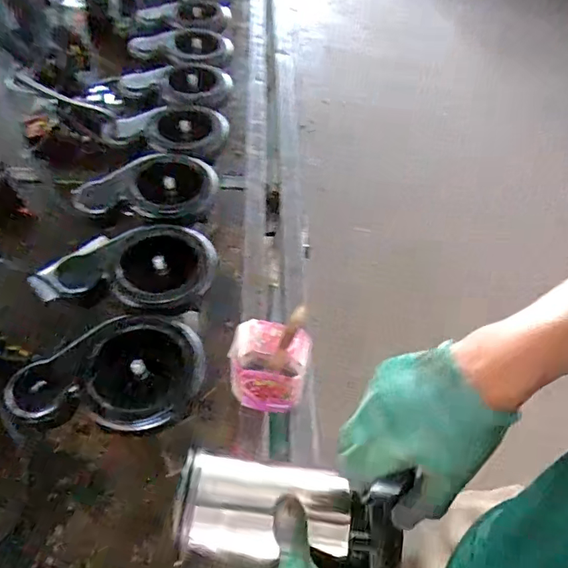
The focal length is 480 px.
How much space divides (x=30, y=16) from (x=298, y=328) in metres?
0.800

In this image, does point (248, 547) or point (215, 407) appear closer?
point (248, 547)

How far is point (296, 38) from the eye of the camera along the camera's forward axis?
238.3cm

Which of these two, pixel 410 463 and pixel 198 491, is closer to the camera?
pixel 410 463

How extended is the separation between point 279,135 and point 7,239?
54.3 cm

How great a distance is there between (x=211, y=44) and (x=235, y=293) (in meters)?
0.452

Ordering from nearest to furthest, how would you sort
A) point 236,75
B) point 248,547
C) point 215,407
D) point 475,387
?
1. point 475,387
2. point 248,547
3. point 215,407
4. point 236,75

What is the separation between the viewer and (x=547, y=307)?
1.206 ft

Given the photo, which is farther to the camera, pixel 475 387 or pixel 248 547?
pixel 248 547

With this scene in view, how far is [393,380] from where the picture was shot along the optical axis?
1.196 feet

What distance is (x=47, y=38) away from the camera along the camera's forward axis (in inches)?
36.37

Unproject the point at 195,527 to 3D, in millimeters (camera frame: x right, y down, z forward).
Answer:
(-74, 205, 402)

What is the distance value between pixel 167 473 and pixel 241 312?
9.15 inches

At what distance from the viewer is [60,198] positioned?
791 millimetres

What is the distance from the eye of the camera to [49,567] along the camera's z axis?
1.618ft

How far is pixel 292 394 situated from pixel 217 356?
0.479ft

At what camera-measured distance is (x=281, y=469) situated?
43.8 cm

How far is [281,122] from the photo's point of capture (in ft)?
3.317

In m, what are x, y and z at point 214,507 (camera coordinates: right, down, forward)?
(-0.059, 0.192, 0.410)

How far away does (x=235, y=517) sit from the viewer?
0.408 m

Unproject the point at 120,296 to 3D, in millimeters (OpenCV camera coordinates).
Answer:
(-167, 13, 490)

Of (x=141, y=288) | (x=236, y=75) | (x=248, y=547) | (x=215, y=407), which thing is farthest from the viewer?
(x=236, y=75)

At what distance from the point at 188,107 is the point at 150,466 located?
50.0cm
